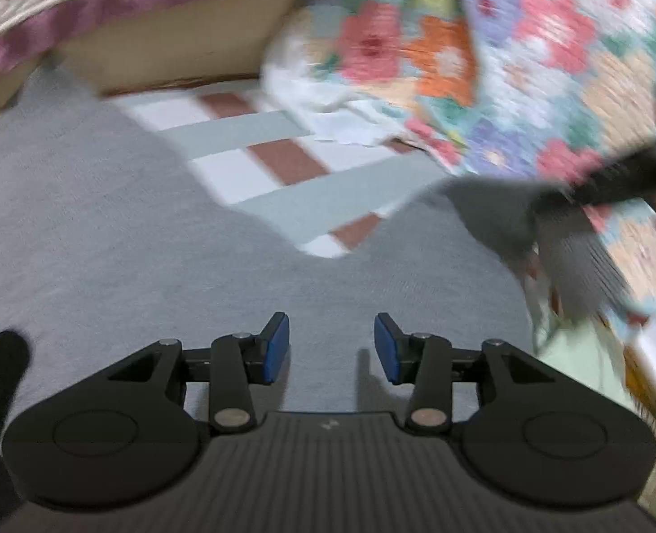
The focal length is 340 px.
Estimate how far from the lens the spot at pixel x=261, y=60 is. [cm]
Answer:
The camera is 42.2 cm from the spot at pixel x=261, y=60.
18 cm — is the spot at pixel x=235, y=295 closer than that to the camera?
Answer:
Nope
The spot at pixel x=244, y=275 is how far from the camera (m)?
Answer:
Estimated at 0.253 m.
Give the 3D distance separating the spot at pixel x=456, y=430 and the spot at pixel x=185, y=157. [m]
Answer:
About 0.338 m, straight-line.
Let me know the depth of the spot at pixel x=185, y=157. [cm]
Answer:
Depth: 31.3 cm.
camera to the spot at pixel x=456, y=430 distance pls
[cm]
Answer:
6.0 cm or so.
